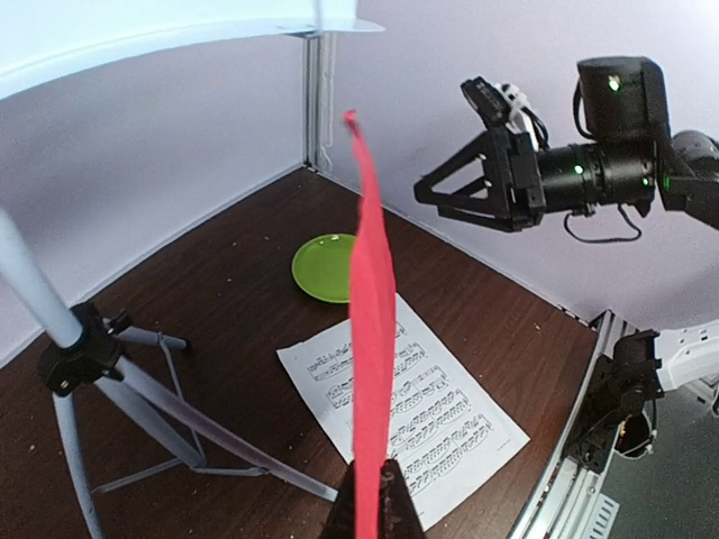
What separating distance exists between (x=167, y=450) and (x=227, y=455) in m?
0.079

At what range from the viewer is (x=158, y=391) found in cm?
20.6

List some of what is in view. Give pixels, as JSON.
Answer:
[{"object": "red sheet", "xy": [371, 326]}]

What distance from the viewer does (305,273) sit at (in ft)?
1.954

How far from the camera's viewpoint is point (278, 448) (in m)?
0.417

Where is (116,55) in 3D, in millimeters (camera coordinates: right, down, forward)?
(-69, -62, 75)

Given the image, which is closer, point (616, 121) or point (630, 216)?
point (616, 121)

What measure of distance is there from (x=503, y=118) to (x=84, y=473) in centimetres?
45.3

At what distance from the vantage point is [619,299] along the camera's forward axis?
585 mm

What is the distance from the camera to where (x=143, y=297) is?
546 mm

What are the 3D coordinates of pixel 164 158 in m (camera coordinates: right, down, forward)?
(-0.354, -0.211, 0.568)

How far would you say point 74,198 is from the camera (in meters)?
0.457

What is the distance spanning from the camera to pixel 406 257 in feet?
2.157

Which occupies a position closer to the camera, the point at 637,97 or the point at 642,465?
the point at 637,97

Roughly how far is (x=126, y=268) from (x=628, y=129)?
2.403 feet

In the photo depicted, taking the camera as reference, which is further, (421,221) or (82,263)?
(421,221)

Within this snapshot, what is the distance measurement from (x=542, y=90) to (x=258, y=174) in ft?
1.909

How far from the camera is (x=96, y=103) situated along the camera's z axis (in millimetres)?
414
